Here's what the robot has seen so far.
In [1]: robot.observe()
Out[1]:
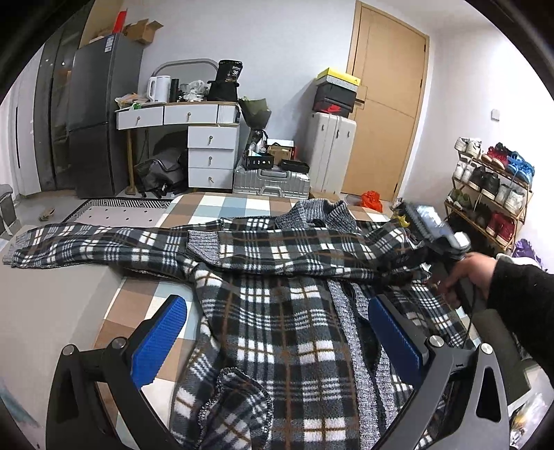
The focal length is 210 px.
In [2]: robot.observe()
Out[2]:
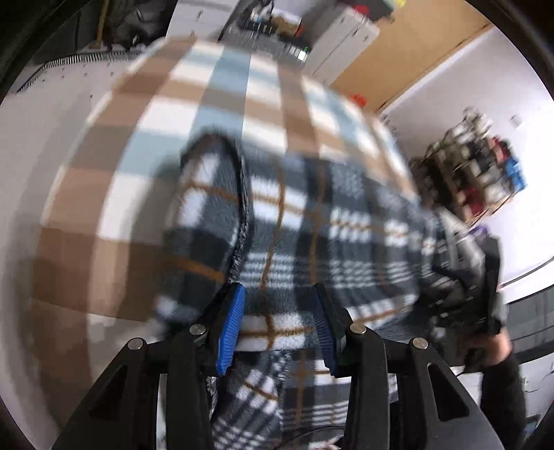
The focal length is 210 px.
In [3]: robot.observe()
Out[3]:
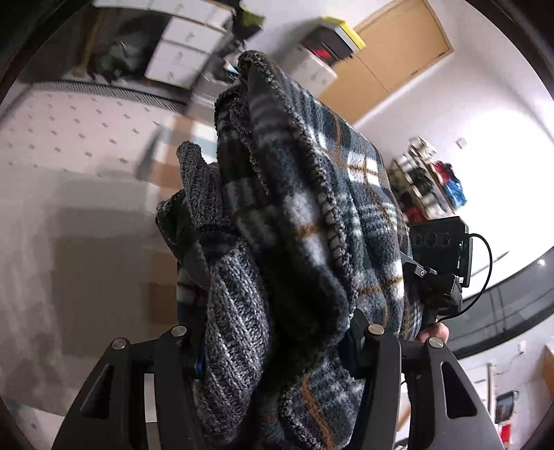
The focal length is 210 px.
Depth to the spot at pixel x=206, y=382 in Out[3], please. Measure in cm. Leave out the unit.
6.0
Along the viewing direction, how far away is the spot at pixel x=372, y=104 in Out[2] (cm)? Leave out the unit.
173.7
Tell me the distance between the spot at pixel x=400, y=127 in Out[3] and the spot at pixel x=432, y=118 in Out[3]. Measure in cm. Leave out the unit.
37.3
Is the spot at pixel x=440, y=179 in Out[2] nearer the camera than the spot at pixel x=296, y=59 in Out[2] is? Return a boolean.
False
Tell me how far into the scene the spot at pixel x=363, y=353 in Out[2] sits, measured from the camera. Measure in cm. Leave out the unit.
6.4
